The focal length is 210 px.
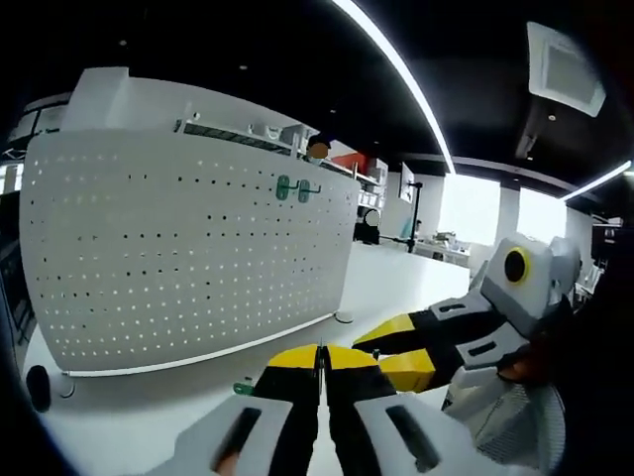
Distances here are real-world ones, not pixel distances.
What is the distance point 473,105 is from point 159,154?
3.592 meters

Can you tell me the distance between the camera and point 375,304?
2.210ft

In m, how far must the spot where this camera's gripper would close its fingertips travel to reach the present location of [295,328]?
0.388

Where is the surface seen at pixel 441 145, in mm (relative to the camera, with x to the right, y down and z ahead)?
(2218, -1828, 3026)

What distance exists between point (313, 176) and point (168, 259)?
0.303m

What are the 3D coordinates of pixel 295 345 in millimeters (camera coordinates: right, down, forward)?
(-50, 212, 411)

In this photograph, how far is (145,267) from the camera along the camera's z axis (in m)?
0.214

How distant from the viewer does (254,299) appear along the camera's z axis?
0.366 metres

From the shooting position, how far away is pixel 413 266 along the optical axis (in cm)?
135.4

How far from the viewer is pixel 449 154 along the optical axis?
3.324m

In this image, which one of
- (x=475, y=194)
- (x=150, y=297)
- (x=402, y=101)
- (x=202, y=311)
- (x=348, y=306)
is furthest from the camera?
(x=475, y=194)

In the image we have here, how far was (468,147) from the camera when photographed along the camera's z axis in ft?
10.712

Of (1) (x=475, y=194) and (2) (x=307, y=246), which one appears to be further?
(1) (x=475, y=194)

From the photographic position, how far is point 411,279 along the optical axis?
1041mm

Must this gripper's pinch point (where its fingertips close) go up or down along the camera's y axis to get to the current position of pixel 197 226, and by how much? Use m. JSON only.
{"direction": "up", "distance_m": 0.078}

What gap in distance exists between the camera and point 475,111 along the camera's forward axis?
2044 mm

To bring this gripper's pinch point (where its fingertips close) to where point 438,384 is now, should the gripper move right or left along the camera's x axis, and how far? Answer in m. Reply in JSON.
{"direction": "right", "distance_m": 0.080}

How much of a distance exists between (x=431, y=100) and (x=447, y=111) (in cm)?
38.4

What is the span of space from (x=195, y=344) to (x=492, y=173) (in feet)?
20.179

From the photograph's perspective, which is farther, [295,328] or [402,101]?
[402,101]

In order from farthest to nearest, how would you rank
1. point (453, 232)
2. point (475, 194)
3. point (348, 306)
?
1. point (475, 194)
2. point (453, 232)
3. point (348, 306)

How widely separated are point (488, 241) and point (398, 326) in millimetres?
5701

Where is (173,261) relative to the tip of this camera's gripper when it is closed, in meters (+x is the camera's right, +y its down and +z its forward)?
(-0.204, -0.029, 0.122)

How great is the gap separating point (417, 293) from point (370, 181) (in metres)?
3.874

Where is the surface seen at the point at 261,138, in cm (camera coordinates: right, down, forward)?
(-72.0, -133.1, 228.9)

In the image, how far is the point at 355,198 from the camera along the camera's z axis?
0.525 m

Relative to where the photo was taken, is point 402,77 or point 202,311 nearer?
point 202,311
